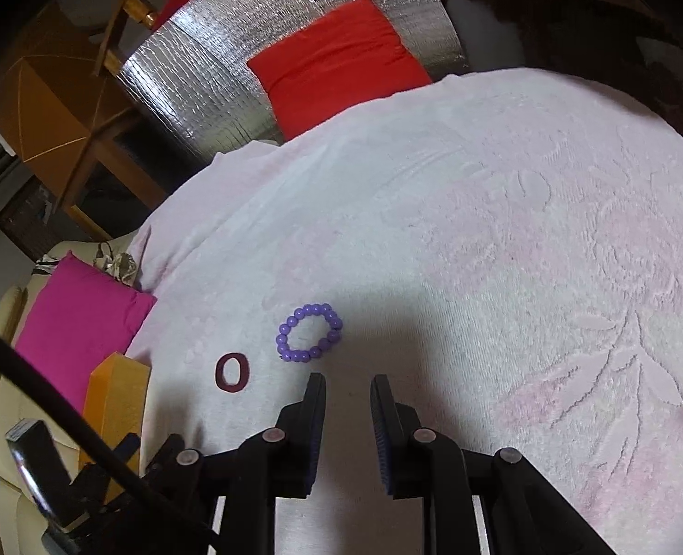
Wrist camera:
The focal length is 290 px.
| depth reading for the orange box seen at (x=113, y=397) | 257 millimetres |
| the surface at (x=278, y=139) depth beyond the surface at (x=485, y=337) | 732 millimetres |
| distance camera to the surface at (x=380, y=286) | 215 millimetres |
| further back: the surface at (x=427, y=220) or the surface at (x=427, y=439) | the surface at (x=427, y=220) |
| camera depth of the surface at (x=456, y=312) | 171 millimetres |
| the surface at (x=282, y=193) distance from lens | 415 millimetres |
